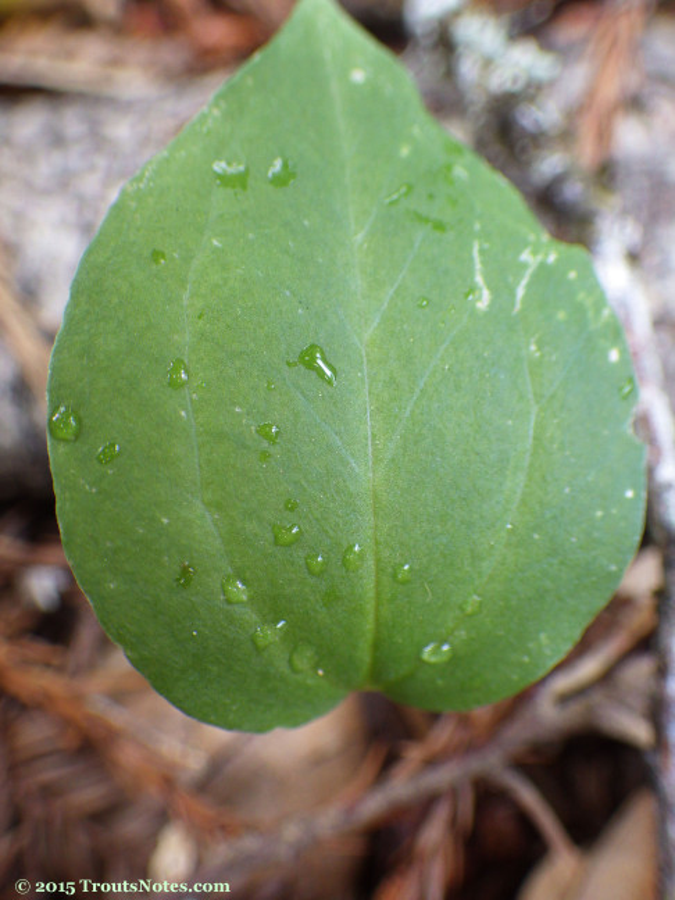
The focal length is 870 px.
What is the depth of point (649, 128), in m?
0.079
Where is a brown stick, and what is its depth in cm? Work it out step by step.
Position in the image: (421, 784)
Edge pixels: (159, 896), (621, 688)
Apparent size = sqrt((621 - 159)^2 + (896 - 688)^2) = 507 px
Physical size: about 4.1 cm
Distance from the camera = focal length * physical size / apparent size = 870 * 4.1 / 507 = 7.0 cm
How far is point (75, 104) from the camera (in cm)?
8.5
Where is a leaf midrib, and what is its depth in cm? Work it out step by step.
Position in the image: (357, 292)
Edge pixels: (329, 36), (368, 681)
Apparent size = sqrt((368 - 329)^2 + (681 - 36)^2) = 646 px
Physical size: about 3.9 cm
Distance from the camera = focal length * physical size / apparent size = 870 * 3.9 / 646 = 5.3 cm
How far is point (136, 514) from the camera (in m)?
0.049
